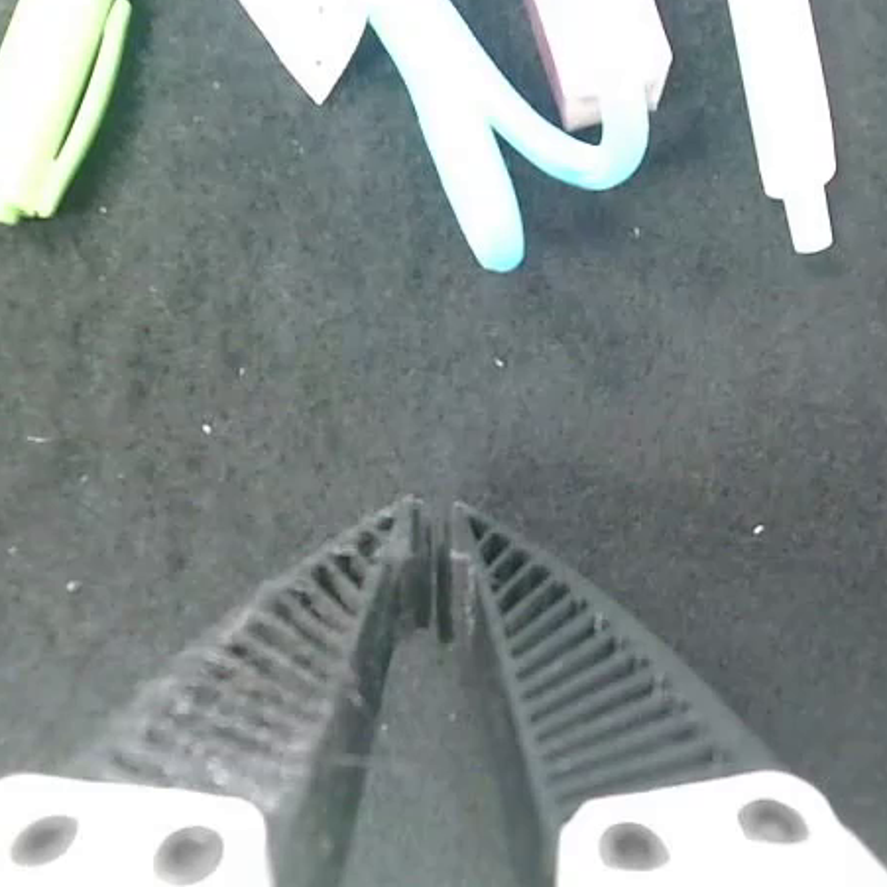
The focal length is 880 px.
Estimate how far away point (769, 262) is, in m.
0.16
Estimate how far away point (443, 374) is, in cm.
15.4
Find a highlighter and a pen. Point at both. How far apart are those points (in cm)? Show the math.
Highlighter: at (44, 81), depth ≈ 14.9 cm
Pen: at (779, 81), depth ≈ 15.1 cm
Offset across the image ≈ 12.4 cm
Depth offset = 15.1 − 14.9 = 0.2 cm
Total distance = √(offset across the image² + depth offset²) = √(12.4² + 0.2²) = 12.4 cm
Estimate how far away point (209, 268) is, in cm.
15.6
